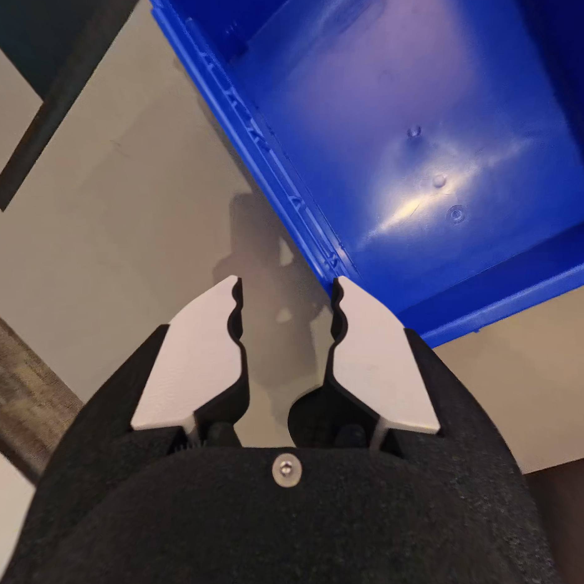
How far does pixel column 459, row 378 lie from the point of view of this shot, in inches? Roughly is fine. 10 inches.
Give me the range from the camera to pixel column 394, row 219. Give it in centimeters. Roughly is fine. 22 centimeters.
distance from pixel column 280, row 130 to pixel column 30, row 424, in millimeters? 2404 millimeters.
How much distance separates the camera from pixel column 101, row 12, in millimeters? 215 millimeters.
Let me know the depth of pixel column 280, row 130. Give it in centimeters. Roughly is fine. 22 centimeters.
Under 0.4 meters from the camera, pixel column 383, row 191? Yes.
